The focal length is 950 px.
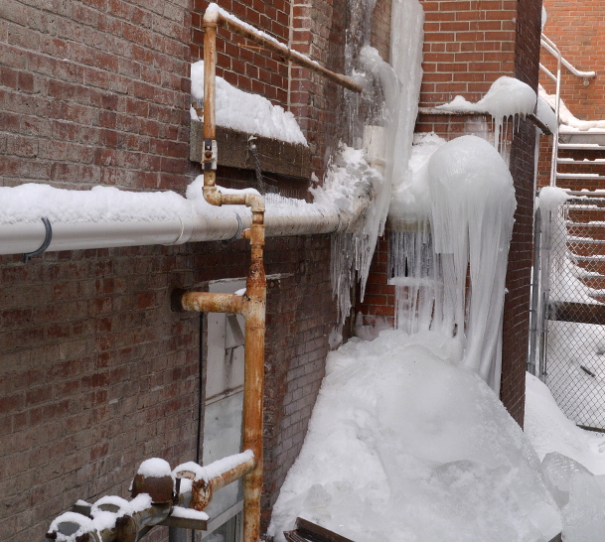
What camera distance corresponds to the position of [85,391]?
3824 millimetres

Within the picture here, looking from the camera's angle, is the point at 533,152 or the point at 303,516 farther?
the point at 533,152

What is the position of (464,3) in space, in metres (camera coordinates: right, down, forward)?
(1.29, -2.12, 7.59)

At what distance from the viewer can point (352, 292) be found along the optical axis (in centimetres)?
733

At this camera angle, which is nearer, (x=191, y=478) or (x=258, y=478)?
(x=191, y=478)

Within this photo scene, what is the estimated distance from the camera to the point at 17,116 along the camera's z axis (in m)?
3.33

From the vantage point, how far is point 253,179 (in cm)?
526

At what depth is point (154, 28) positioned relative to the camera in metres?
4.19

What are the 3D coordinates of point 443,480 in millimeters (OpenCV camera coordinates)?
(928, 1384, 6165)

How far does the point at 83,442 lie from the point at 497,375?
4.34 meters

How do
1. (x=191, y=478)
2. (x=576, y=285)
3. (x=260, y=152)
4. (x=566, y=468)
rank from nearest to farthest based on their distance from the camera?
(x=191, y=478) < (x=260, y=152) < (x=566, y=468) < (x=576, y=285)

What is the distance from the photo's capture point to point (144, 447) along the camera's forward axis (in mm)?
4313

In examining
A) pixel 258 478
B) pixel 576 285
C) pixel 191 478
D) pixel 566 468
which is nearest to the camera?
pixel 191 478

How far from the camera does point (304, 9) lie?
6044 millimetres

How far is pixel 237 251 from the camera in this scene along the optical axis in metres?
5.25

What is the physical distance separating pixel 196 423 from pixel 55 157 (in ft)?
5.90

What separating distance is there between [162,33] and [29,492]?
2.03m

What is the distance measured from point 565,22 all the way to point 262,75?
11740 mm

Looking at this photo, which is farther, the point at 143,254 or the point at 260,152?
the point at 260,152

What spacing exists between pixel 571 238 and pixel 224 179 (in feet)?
29.9

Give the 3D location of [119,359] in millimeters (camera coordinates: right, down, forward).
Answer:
(-770, 377, 4067)

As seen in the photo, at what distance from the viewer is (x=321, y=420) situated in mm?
6406

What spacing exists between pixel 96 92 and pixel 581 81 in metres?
13.5
